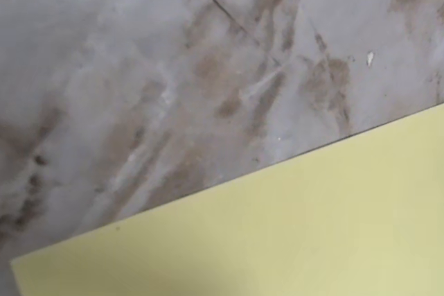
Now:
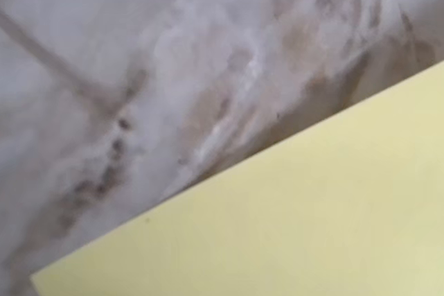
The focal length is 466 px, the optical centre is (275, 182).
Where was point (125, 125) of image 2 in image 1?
[40, 161]
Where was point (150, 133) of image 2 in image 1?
[66, 166]
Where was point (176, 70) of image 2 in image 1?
[90, 105]
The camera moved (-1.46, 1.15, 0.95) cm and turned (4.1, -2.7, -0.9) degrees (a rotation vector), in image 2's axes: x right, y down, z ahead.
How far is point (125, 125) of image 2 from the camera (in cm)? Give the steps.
Match in image 1: (40, 161)
Lens distortion: small
With the camera's turn undone = (40, 161) rotated by (-4.1, 2.7, 0.9) degrees = (67, 191)
Shift in y = 191 - 125 = 66 px
Pixels from centre = 191 - 182 = 9 px
Depth = (focal length * move down - pixels from centre * move ahead) / shift = (466 * 1.15 - 9 * 0.95) / 66 = (535.9 - 8.55) / 66 = 527.35 / 66 = 8.0 cm
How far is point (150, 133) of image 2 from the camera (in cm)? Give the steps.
Match in image 1: (66, 166)
Lens distortion: small
With the camera's turn undone = (66, 166) rotated by (-4.1, 2.7, 0.9) degrees = (92, 196)
Shift in y = 196 - 133 = 63 px
Pixels from centre = 196 - 182 = 14 px
Depth = (focal length * move down - pixels from centre * move ahead) / shift = (466 * 1.15 - 14 * 0.95) / 63 = (535.9 - 13.3) / 63 = 522.6 / 63 = 8.3 cm
